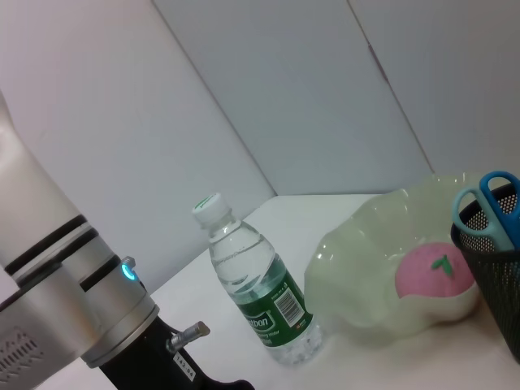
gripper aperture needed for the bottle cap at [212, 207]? 3.0 cm
